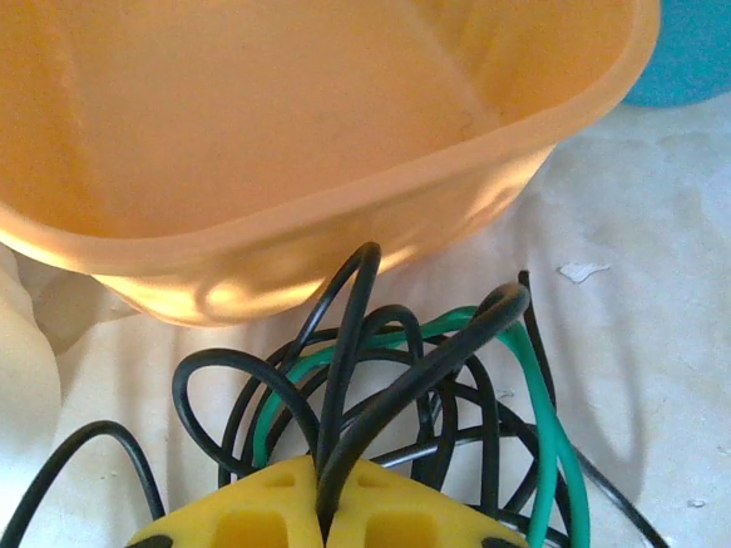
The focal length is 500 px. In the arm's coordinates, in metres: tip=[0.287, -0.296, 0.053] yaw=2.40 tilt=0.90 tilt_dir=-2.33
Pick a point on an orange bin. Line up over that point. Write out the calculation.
Orange bin: at (194, 153)
Where the gripper would land: (325, 485)
Gap right in the picture ~ -0.046 m
Gap up in the picture ~ 0.112 m
Picture right, in the arm's axes = (cos(yaw), sin(yaw)) = (cos(2.40), sin(2.40)) = (-0.737, 0.675)
Picture up, in the arm's axes = (-sin(yaw), cos(yaw)) = (-0.675, -0.737)
Move = gap right * picture right + gap up * picture up = -0.046 * (-0.737, 0.675) + 0.112 * (-0.675, -0.737) = (-0.042, -0.114) m
New position = tip + move = (0.287, -0.296) + (-0.042, -0.114) = (0.245, -0.410) m
Distance to move = sqrt((-0.042)**2 + (-0.114)**2) = 0.121 m
Lined up before moving (within 0.02 m)? 0.121 >= 0.02, so no
